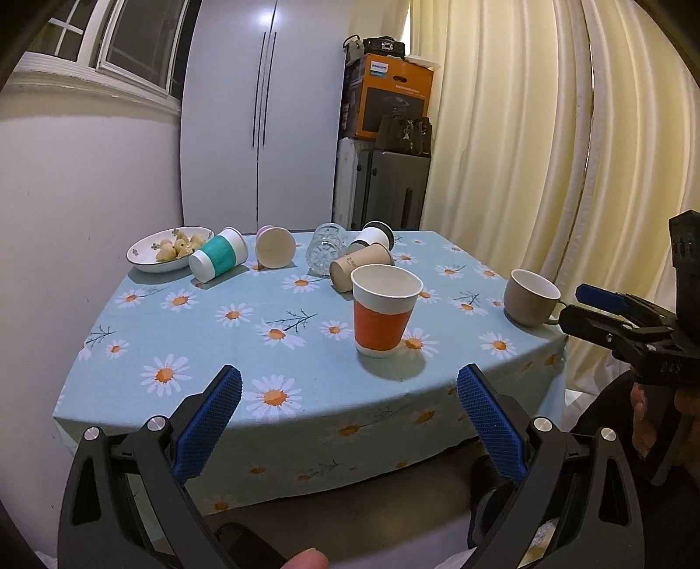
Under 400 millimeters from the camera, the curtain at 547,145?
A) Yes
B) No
B
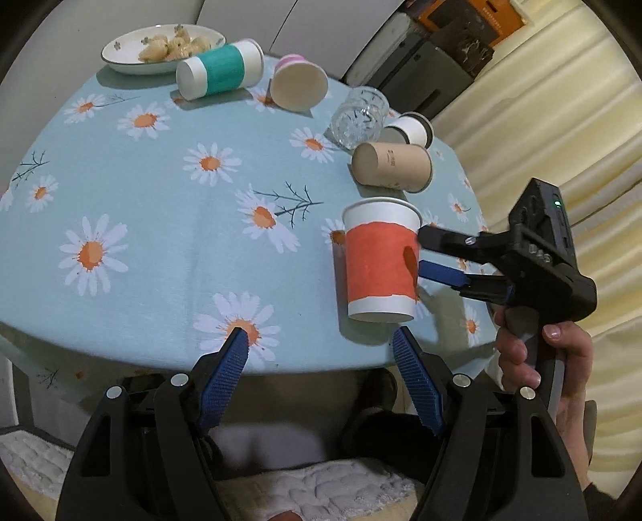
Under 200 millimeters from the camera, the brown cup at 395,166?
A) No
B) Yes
A
